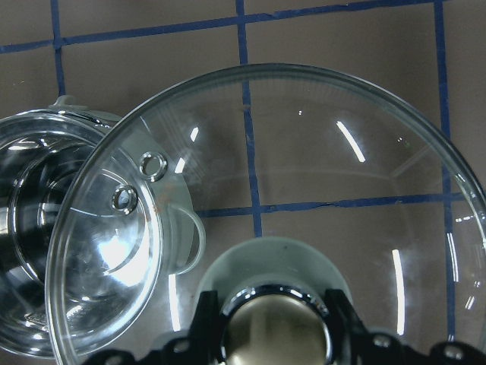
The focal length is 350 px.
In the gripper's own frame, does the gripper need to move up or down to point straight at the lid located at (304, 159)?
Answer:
Go up.
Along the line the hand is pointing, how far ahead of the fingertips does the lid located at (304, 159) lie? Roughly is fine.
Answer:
0.29 metres more.
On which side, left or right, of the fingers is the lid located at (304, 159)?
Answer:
Right!
